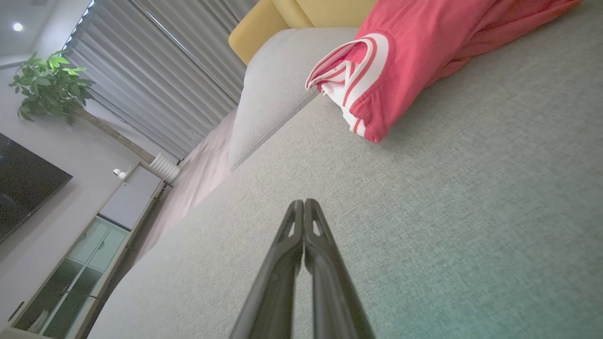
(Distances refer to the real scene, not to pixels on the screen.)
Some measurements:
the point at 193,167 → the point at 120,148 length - 1.2 metres.
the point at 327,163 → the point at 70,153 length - 3.5 metres.
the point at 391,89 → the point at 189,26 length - 3.8 metres.
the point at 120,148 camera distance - 3.1 metres.
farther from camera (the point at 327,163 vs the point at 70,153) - The point at 70,153.
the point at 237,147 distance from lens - 0.7 metres.
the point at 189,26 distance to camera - 3.0 metres.
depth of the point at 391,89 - 0.2 metres.
